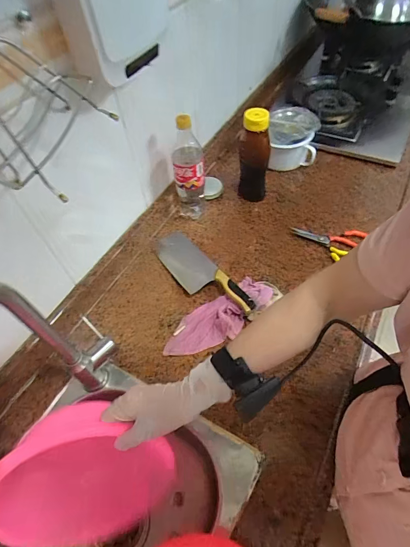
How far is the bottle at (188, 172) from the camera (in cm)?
72.6
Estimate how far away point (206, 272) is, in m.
0.669
